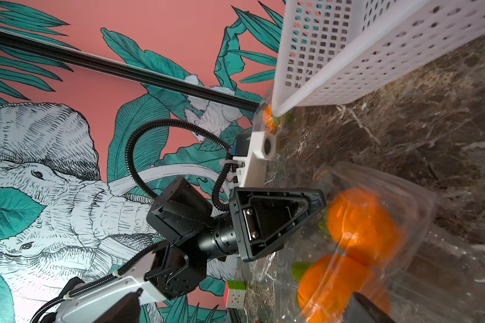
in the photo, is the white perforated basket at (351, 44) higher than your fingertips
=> Yes.
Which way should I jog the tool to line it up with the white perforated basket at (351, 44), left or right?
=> Right.
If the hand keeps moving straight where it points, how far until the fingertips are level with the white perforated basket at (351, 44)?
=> 0.106 m.
